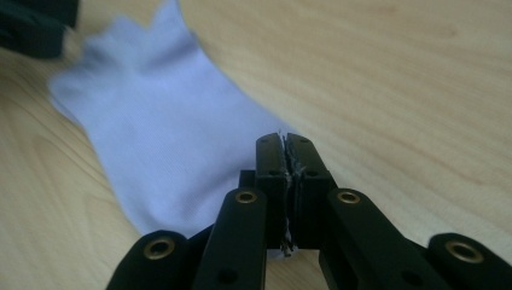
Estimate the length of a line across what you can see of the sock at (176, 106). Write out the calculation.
Physical size ≈ 8.8 cm
Endpoints: (105, 171), (218, 69)
Size in pixels = sqrt((218 - 105)^2 + (171 - 69)^2) = 152 px
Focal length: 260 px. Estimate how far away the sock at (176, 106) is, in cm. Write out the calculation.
Depth = focal length * physical size / size in pixels = 260 * 8.8 / 152 = 15.1 cm
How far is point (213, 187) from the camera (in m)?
0.12
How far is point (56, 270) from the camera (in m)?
0.12
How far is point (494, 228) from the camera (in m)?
0.11
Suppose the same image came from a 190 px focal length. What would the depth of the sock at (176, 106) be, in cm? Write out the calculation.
Depth = focal length * physical size / size in pixels = 190 * 8.8 / 152 = 11.0 cm
